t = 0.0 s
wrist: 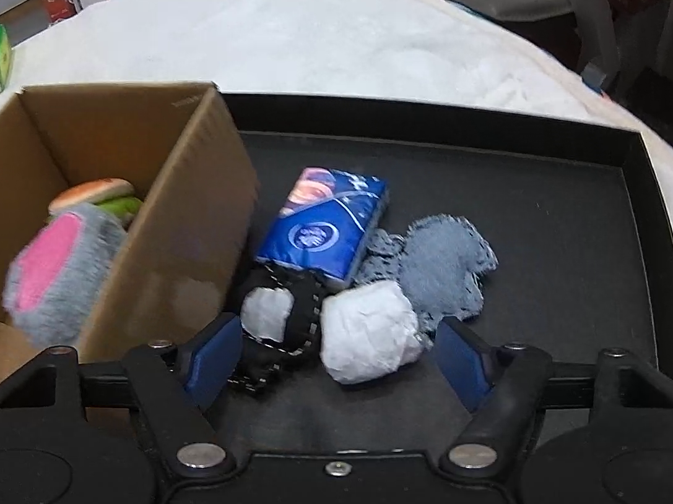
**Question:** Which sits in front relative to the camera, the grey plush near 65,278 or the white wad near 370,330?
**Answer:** grey plush

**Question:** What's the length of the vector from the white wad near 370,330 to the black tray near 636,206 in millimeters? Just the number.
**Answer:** 178

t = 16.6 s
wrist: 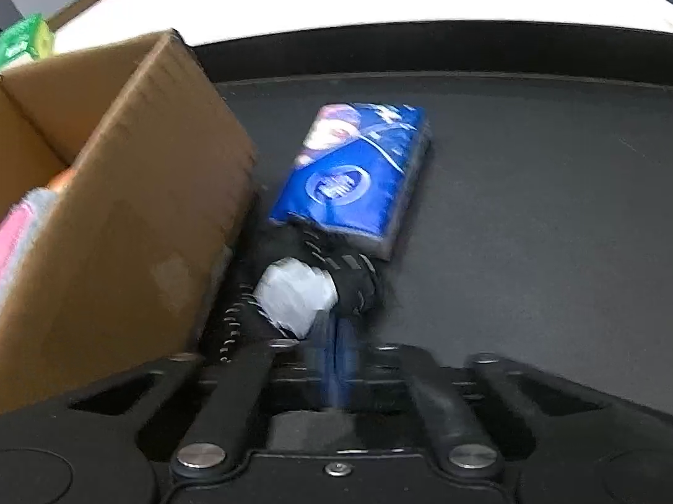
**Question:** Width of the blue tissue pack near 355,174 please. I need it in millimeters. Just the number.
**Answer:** 49

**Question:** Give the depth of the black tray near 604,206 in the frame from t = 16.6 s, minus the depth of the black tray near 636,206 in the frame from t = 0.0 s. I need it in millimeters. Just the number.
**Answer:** -73

